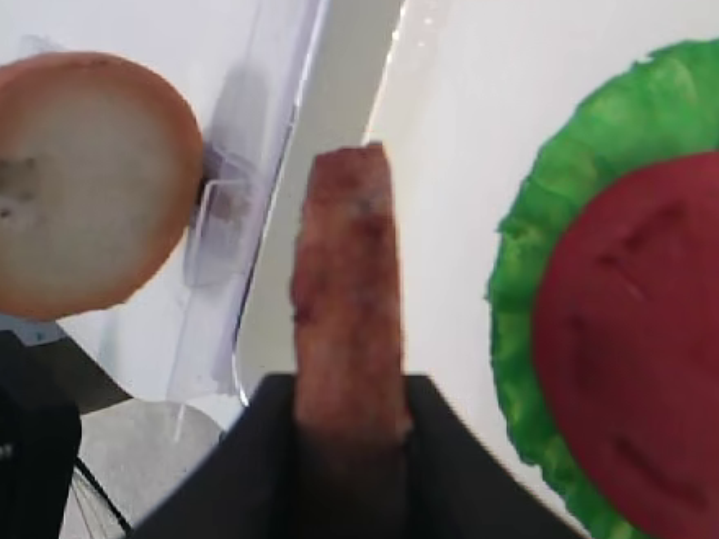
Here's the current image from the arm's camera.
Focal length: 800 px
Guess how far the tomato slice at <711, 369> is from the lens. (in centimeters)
15.9 centimeters.
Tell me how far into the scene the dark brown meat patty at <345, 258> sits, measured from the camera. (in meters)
0.102 meters.
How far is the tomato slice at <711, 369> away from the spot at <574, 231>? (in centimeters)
4.0 centimeters.
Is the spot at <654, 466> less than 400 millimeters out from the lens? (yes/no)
Yes.
